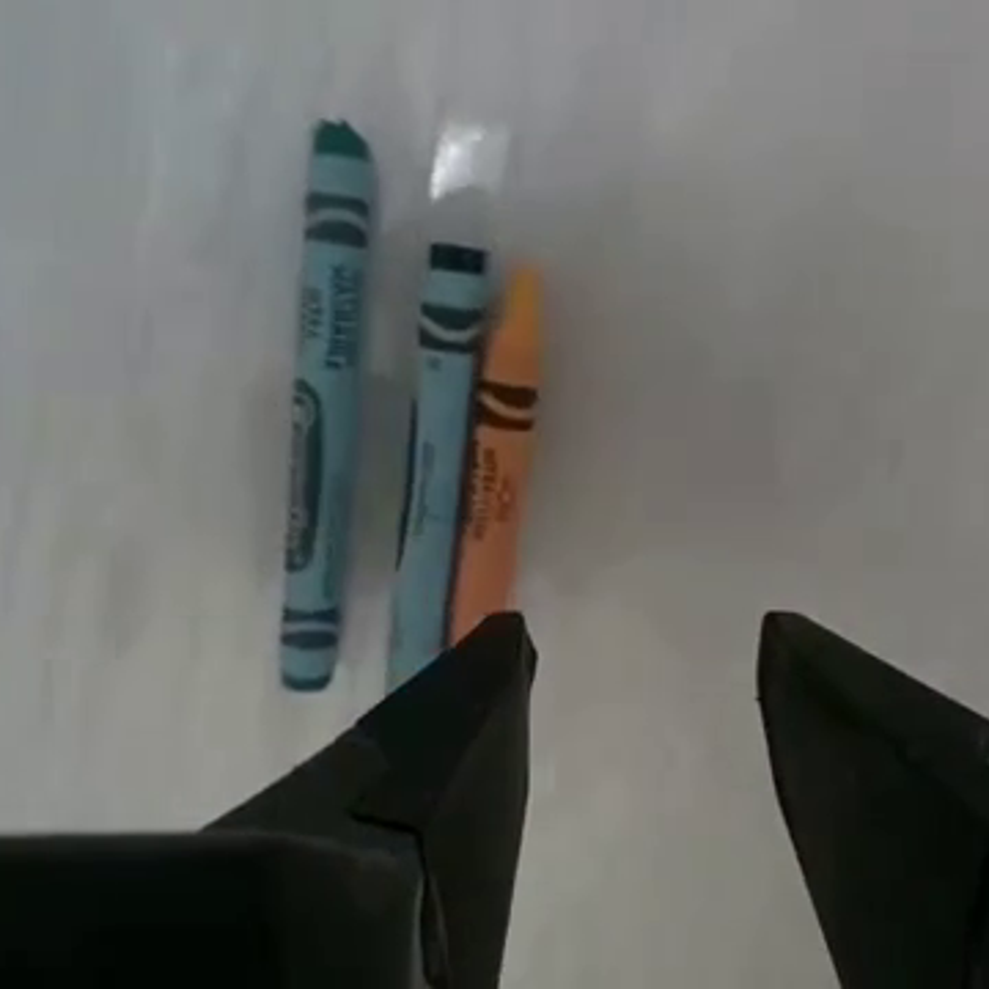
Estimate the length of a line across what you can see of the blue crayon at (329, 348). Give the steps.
Real size ≈ 8.9 cm
Opposite edges: (306, 689), (345, 124)
Apparent size = √((345 − 306)² + (689 − 124)²) = 566 px
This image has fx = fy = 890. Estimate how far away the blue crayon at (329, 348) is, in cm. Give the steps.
Distance from the camera = focal length × real size ÷ apparent size = 890 × 8.9 ÷ 566 = 14.0 cm
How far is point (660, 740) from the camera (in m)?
0.157
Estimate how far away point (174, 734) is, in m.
0.158
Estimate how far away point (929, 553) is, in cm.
14.8
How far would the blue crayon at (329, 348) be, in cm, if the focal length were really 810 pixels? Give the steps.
Distance from the camera = focal length × real size ÷ apparent size = 810 × 8.9 ÷ 566 = 12.7 cm
